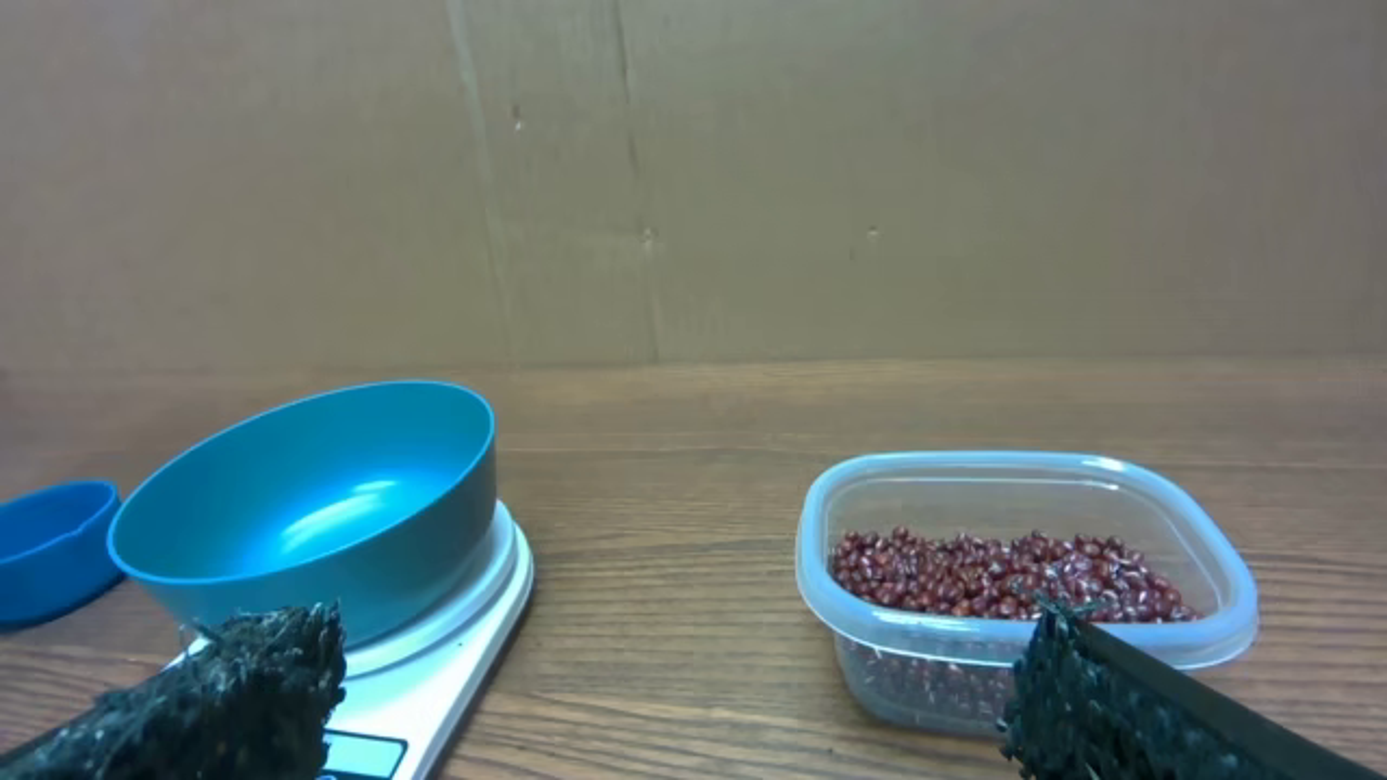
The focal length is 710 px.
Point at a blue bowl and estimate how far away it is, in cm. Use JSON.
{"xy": [326, 508], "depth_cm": 39.6}
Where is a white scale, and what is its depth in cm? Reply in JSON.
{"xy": [417, 672], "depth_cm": 31.1}
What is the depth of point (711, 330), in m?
0.64
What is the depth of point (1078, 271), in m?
0.56
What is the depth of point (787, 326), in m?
0.62
